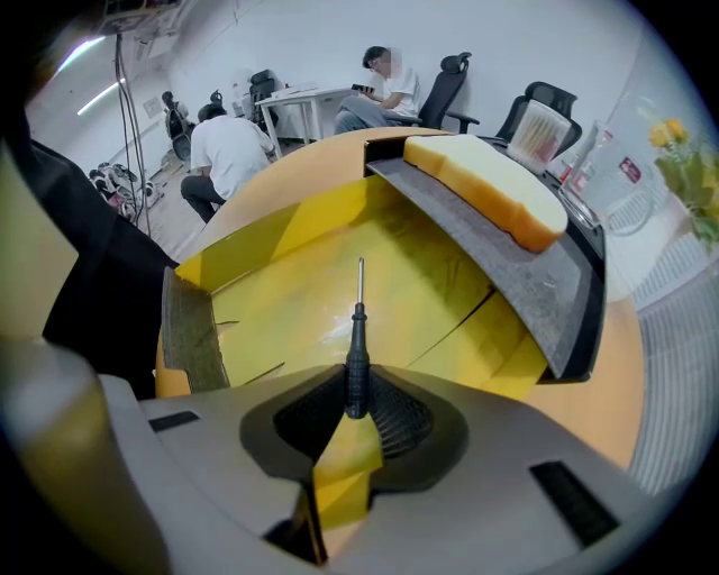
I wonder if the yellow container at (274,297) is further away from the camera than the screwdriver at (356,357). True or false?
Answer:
true
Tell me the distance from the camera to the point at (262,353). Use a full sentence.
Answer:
The estimated depth of the point at (262,353) from the camera is 11.6cm.
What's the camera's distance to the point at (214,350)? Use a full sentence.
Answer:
From where the picture was taken, the point at (214,350) is about 11.2cm away.
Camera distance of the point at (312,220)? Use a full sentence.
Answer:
Seen from the camera, the point at (312,220) lies at a depth of 14.4cm.
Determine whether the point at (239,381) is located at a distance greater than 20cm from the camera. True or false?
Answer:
false
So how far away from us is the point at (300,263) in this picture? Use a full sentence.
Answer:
The range from the camera to the point at (300,263) is 15.0cm.
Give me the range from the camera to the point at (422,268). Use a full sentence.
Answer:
The point at (422,268) is at a depth of 14.5cm.
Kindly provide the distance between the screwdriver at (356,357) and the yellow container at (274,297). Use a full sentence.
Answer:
The distance from the screwdriver at (356,357) to the yellow container at (274,297) is 8.6cm.
